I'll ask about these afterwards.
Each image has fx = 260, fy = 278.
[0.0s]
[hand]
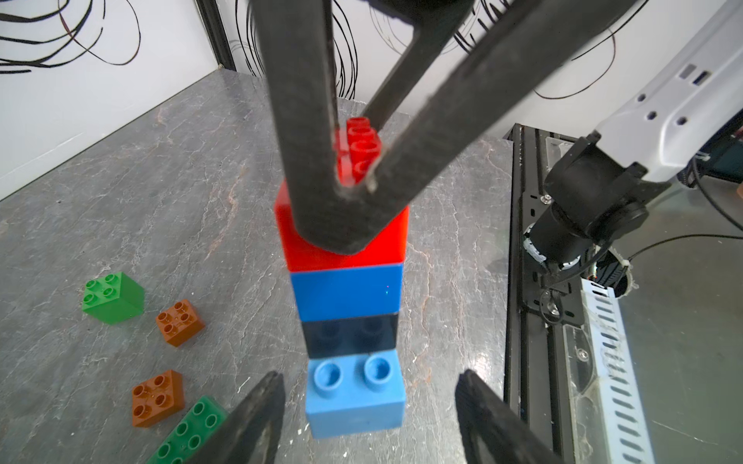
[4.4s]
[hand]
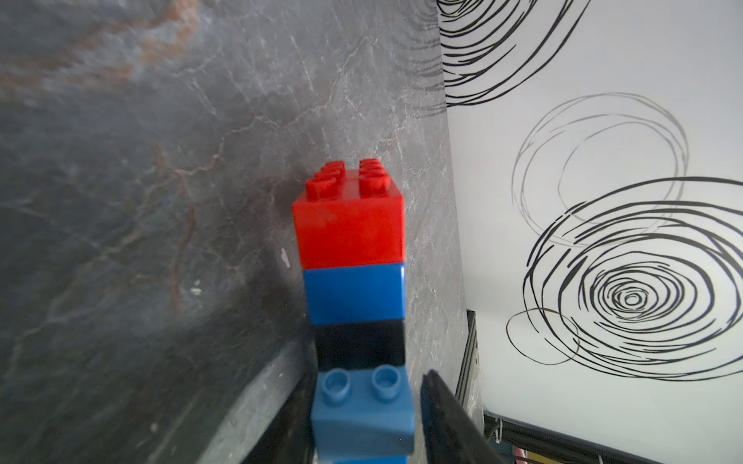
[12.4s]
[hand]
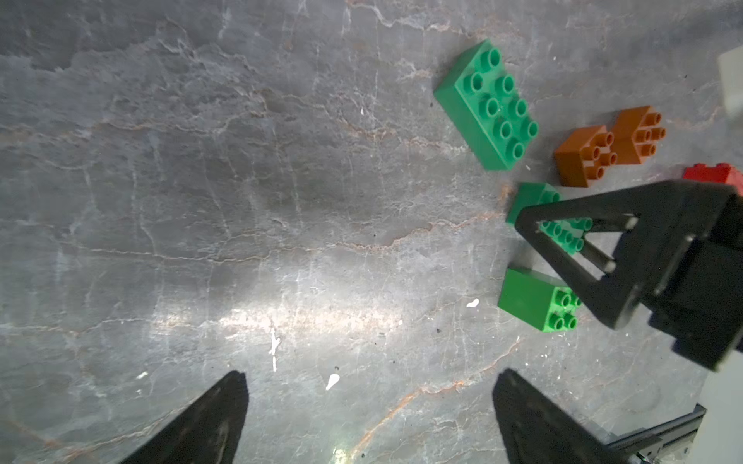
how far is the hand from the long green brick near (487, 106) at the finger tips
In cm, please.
14.0 centimeters

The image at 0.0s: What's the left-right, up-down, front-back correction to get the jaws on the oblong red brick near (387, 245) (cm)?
Right by 0.5 centimeters, then up by 5.5 centimeters, then back by 0.3 centimeters

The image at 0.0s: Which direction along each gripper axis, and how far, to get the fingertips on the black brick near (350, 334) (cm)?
Left by 0.6 centimeters, then up by 2.3 centimeters, then back by 0.0 centimeters

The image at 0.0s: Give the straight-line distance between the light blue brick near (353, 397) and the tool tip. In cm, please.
1.5 centimeters

